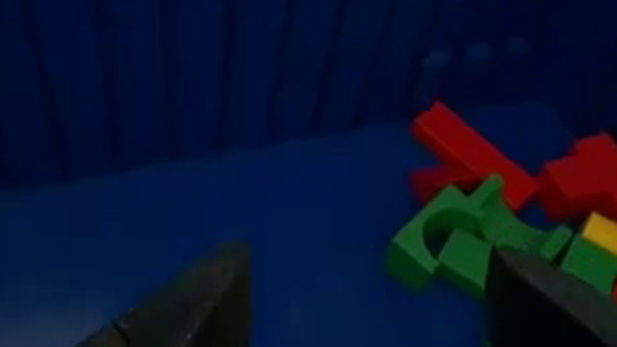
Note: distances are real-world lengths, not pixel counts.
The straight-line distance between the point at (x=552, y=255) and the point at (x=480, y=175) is 0.071 meters.
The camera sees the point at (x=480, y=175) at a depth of 0.435 meters.
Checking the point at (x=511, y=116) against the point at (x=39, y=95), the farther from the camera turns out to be the point at (x=511, y=116).
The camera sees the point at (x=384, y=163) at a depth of 0.447 meters.
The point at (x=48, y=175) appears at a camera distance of 0.389 meters.
